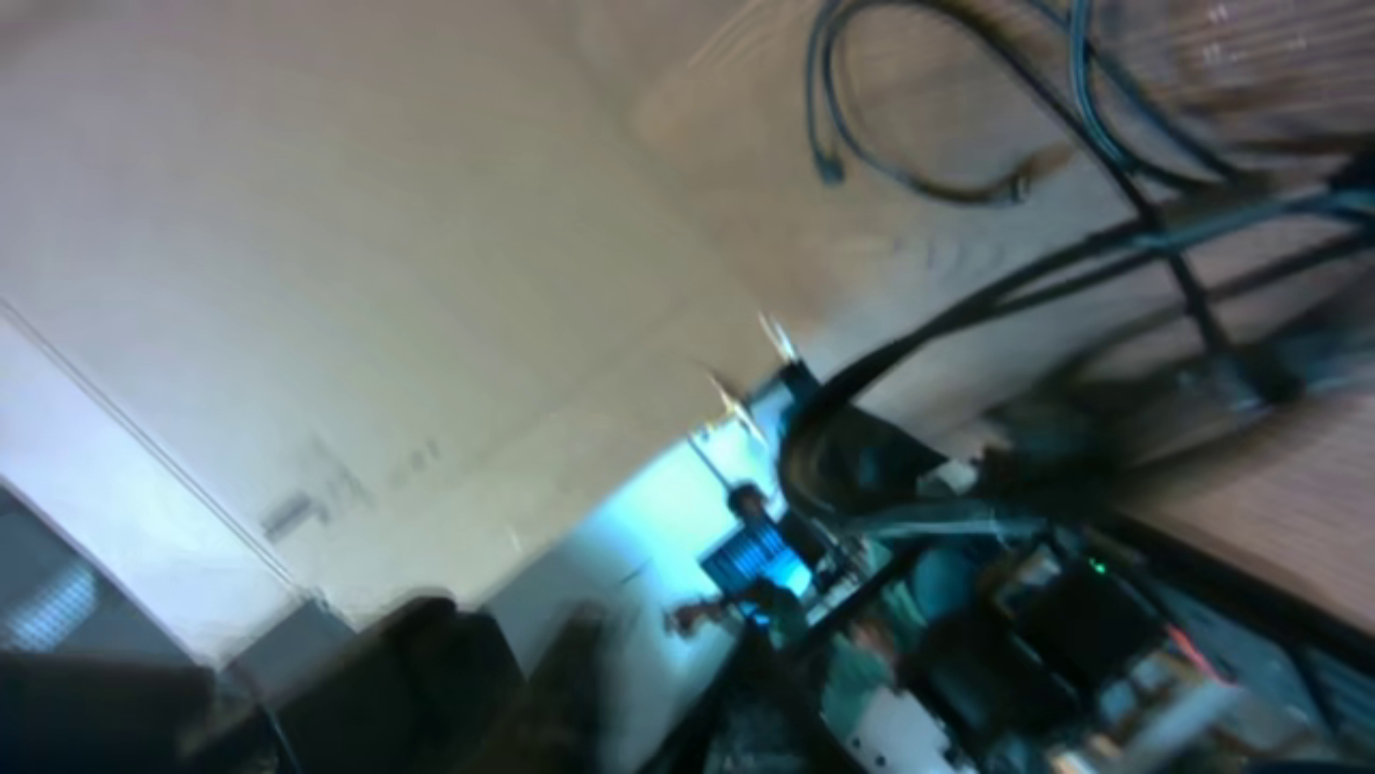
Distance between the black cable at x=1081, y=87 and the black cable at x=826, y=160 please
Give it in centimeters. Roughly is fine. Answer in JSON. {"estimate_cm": 21}
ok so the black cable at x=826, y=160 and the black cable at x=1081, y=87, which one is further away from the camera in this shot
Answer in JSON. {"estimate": "black cable at x=826, y=160"}
